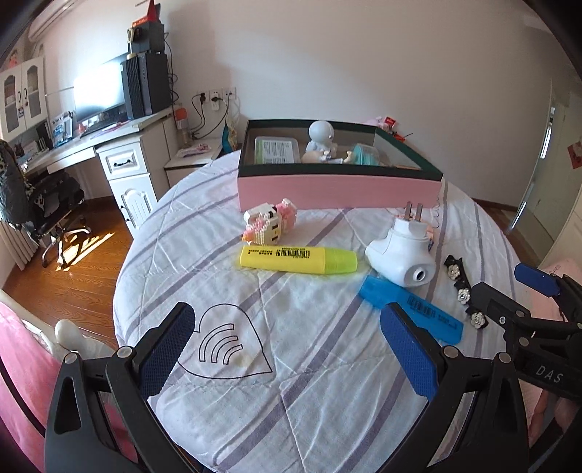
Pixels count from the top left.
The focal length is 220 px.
- how wide the yellow highlighter located at 312,260 is?
A) 15.1 cm
B) 2.2 cm
C) 4.2 cm
D) 7.9 cm
- B
- How long is the yellow highlighter located at 312,260 from one end to the other?
A) 21.6 cm
B) 14.9 cm
C) 31.4 cm
D) 10.2 cm
- D
- Depth check: which is nearer the camera, the blue highlighter located at 377,291 or the white quilt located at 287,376?
A) the white quilt
B) the blue highlighter
- A
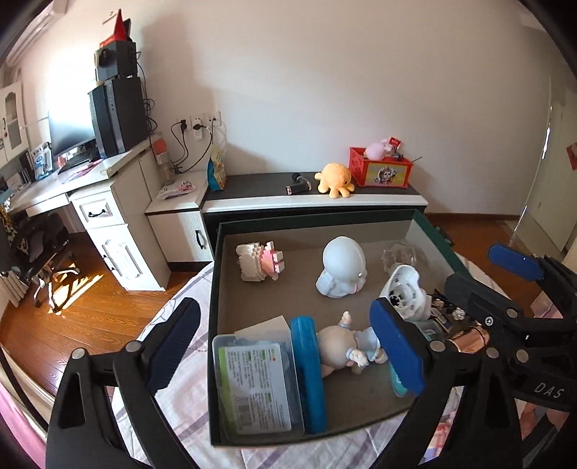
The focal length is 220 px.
- how wide the small pink brick toy is?
A) 10.7 cm
B) 4.9 cm
C) 2.3 cm
- B
